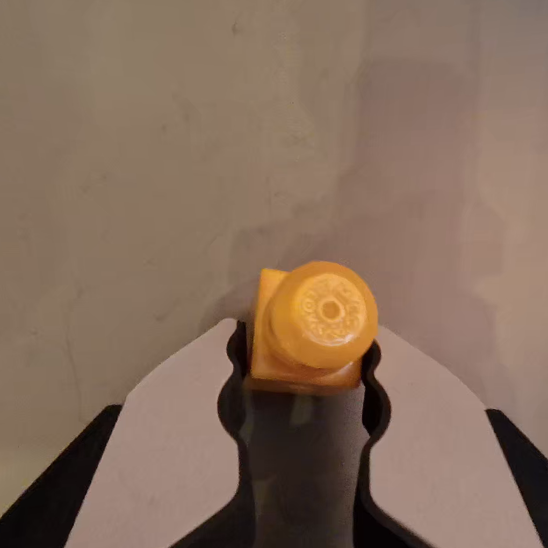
Q1. The point at (497, 518) to the point at (439, 37), how far in cm? Leave out the unit.
A1. 20.2

Q2. i need the depth for the point at (452, 394)
(in cm) Leave out the unit.
A2. 9.1

Q3. please estimate depth for the point at (371, 155)
(in cm) Leave out the unit.
A3. 18.5

Q4. If you measured from the camera, would the point at (364, 483) or the point at (259, 411) be closer?
A4. point at (364, 483)

